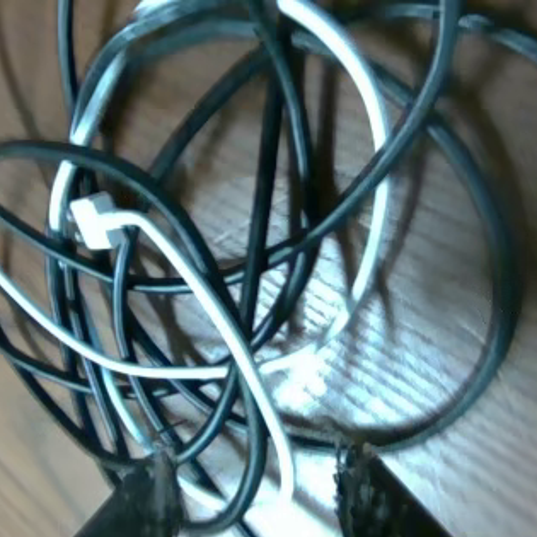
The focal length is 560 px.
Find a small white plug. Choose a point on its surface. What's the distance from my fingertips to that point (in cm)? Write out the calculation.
Where the fingertips would meet: at (242, 507), depth ≈ 9.5 cm
Small white plug: at (103, 237), depth ≈ 14.6 cm
Ahead = object depth - fingertip depth = 14.6 - 9.5 = 5.1 cm
Right of the fingertips ≈ -3.7 cm
Down from the fingertips ≈ -5.2 cm
Distance = sqrt(ahead^2 + right^2 + down^2) = sqrt(5.1^2 + (-3.7)^2 + (-5.2)^2) = 8.2 cm
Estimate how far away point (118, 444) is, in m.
0.18
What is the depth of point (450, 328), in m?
0.13
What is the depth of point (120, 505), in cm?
8.0
